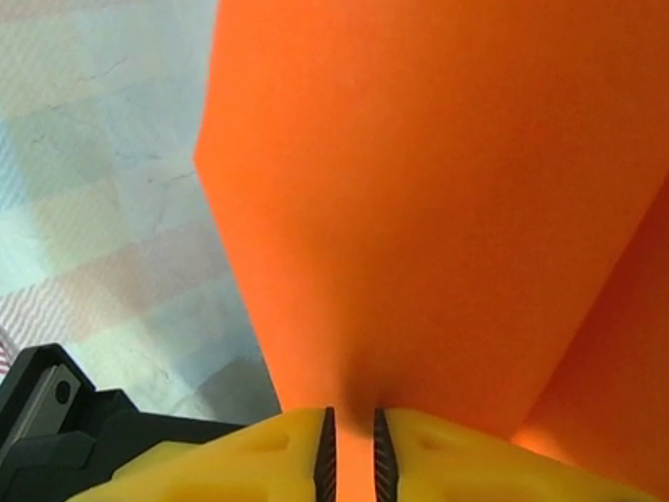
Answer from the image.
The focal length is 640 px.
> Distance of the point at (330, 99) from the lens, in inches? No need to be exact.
3 in
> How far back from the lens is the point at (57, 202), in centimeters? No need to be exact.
27 cm
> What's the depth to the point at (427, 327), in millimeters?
81 mm
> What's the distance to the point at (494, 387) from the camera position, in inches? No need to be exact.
3 in
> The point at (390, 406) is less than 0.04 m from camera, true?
no
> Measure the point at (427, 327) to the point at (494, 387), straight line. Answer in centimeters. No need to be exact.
1 cm
